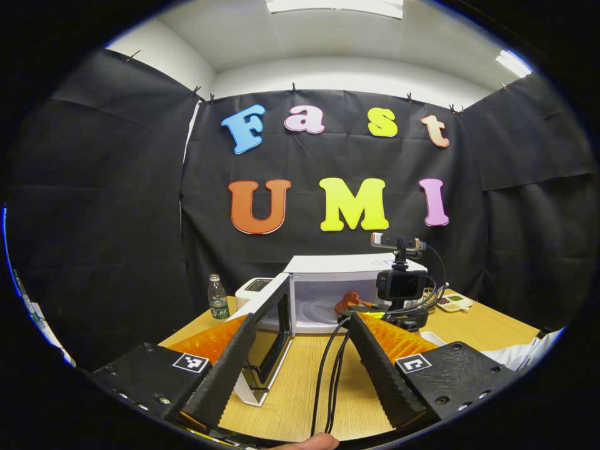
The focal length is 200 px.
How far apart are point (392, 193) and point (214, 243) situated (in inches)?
36.05

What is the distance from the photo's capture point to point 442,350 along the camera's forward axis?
5.8 centimetres

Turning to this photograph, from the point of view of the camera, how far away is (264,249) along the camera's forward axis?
0.90m

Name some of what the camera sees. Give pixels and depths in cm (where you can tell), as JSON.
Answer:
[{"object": "food", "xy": [348, 301]}, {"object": "water bottle", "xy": [217, 299]}, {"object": "door", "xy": [270, 319]}, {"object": "small white appliance", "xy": [253, 289], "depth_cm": 56.9}, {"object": "microwave oven", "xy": [335, 275], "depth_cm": 47.8}]

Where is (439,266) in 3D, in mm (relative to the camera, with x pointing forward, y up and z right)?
(824, -240, 710)

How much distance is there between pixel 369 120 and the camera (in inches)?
37.18

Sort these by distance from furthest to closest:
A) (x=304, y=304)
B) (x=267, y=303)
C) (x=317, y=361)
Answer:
(x=304, y=304) > (x=317, y=361) > (x=267, y=303)

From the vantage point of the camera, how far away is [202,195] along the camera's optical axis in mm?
901

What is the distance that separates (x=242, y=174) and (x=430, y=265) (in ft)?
3.54

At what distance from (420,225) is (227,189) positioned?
0.98m

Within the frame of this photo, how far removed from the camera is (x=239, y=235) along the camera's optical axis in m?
0.91

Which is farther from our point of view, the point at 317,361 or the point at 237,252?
the point at 237,252

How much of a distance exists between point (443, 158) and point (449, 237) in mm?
517

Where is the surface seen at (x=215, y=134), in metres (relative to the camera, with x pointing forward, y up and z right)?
(0.935, 0.573, -0.471)

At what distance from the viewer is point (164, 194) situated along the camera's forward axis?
30.16 inches

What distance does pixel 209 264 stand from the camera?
0.90 metres

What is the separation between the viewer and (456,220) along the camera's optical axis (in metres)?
0.83

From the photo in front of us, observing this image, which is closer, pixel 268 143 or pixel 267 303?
pixel 267 303
